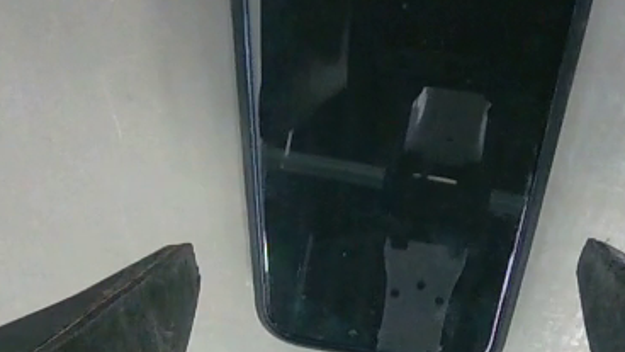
how far do the fingers have to go forward to get to the black phone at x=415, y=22
Report lengths in millimetres. Leave out the unit.
Answer:
34
Compute the lateral displacement of the black phone from the center of the fingertips. Report lengths in millimetres. Leave out the unit. Positive means right.
Answer:
6
